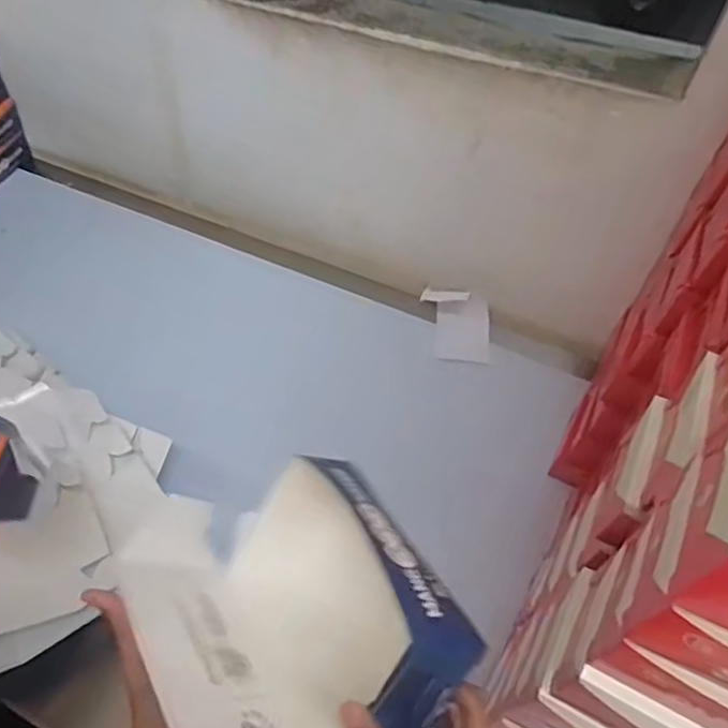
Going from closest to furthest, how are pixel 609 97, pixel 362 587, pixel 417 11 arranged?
pixel 362 587 < pixel 609 97 < pixel 417 11

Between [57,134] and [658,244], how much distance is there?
106.8cm

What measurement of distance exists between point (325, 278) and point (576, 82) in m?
0.537

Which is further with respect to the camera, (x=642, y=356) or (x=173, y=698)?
(x=642, y=356)

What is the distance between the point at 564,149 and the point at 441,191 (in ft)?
0.620

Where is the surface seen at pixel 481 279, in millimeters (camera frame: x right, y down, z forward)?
(175, -128, 1093)

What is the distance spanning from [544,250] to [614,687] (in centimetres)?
69.4

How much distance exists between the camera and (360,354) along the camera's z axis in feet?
3.780

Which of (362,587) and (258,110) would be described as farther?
(258,110)

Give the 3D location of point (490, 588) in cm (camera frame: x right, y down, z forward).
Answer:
(19.6, 36.1, 111.1)

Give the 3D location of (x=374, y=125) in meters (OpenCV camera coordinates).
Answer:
(0.009, -0.335, 0.992)

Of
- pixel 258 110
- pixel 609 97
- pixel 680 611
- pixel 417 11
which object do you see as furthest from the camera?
pixel 258 110

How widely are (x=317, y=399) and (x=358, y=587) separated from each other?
0.653m

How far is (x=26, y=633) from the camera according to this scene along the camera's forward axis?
0.700 meters

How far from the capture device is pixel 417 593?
0.411 m

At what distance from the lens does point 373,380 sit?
3.779 ft

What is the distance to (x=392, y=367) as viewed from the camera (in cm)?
114.8

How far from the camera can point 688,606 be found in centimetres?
35.0

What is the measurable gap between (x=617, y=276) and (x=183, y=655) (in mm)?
786

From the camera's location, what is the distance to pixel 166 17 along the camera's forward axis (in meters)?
1.000

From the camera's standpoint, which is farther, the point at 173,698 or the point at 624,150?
the point at 624,150

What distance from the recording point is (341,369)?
3.774 feet

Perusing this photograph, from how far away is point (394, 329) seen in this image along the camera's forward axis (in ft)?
3.773
